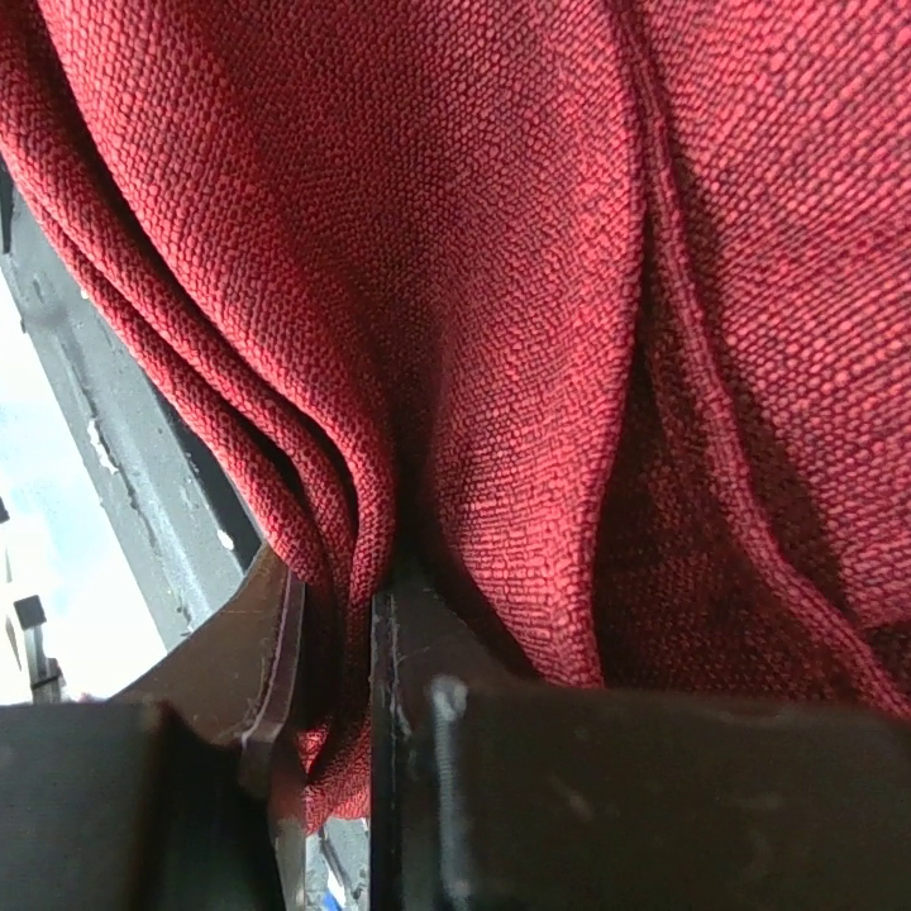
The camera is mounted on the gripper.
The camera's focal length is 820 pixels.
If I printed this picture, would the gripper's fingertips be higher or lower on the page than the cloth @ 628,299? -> lower
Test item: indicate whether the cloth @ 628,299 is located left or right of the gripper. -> right
